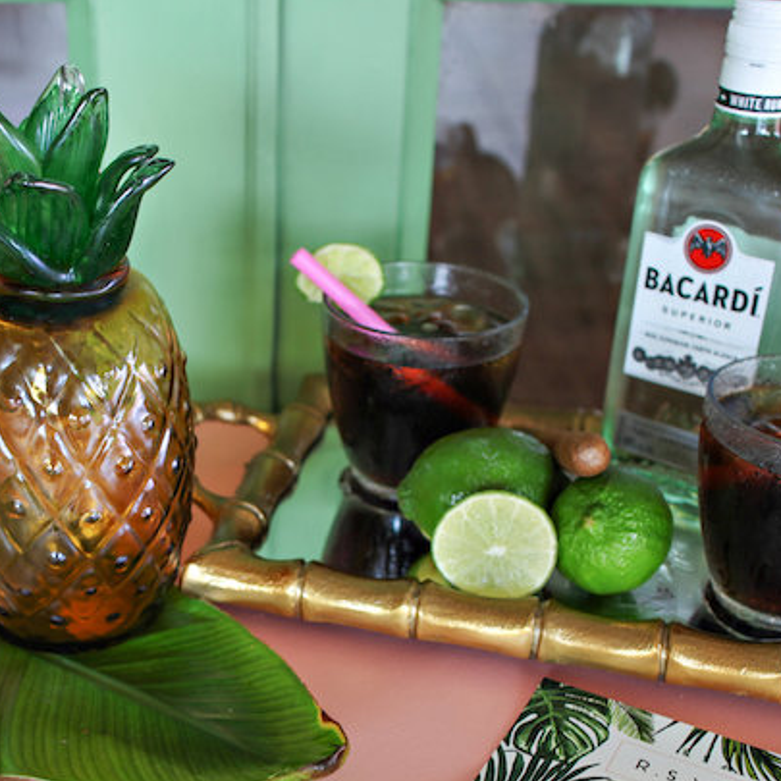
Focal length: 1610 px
Query: please estimate depth for the gold bamboo tray
Use centimetres.
Result: 53.4
Query: Can you tell how far the cocktail glass near (415, 392) is from the camera (centimetres)?
Result: 57.7
